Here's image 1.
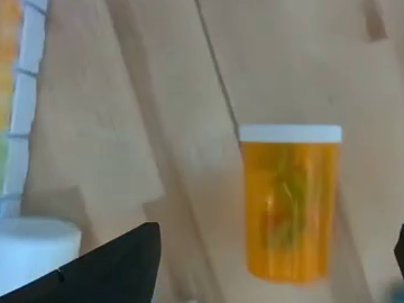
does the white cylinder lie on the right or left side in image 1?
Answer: Left
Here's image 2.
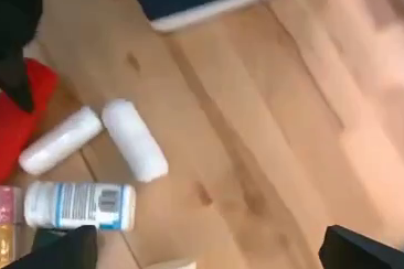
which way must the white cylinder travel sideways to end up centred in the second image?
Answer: Right
